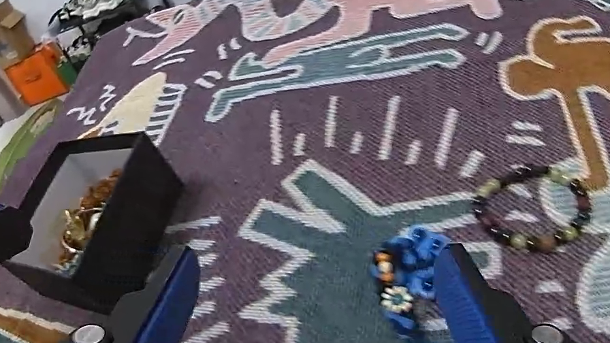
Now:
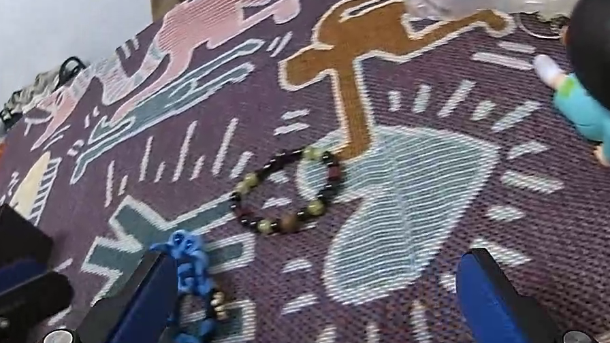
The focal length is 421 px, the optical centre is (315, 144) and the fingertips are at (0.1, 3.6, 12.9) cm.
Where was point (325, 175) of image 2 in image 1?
[572, 201]
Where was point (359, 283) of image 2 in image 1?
[608, 314]
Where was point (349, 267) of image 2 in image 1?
[600, 297]
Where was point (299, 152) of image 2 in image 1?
[543, 171]
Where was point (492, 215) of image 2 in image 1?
out of view
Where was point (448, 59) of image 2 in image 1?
out of view
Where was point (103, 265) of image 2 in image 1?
[279, 238]
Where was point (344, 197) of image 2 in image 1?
[590, 228]
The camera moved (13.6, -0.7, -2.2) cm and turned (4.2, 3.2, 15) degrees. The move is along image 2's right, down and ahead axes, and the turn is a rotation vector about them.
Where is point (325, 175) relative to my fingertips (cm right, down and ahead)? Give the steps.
Match in image 1: (572, 201)
Lens distortion: too large to triangulate
Estimated depth ≈ 23.9 cm
Right of the camera = (x - centre x) · depth / focal length = (325 - 315) · 23.9 / 421 = 0.6 cm
Down from the camera = (y - centre y) · depth / focal length = (175 - 144) · 23.9 / 421 = 1.8 cm
Offset = (right, down, depth) - fingertips = (0.6, 1.8, 23.9) - (0.1, 3.6, 12.9) = (0.5, -1.8, 11.0) cm
Between the fingers? no
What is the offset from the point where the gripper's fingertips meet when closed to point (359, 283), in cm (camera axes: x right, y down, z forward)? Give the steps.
Match in image 1: (608, 314)
Lens distortion: too large to triangulate
Estimated depth ≈ 18.5 cm
Right of the camera ≈ 2.0 cm
Down from the camera ≈ 6.4 cm
Offset = (right, down, depth) - fingertips = (2.0, 6.4, 18.5) - (0.1, 3.6, 12.9) = (1.9, 2.8, 5.6) cm
Between the fingers? no
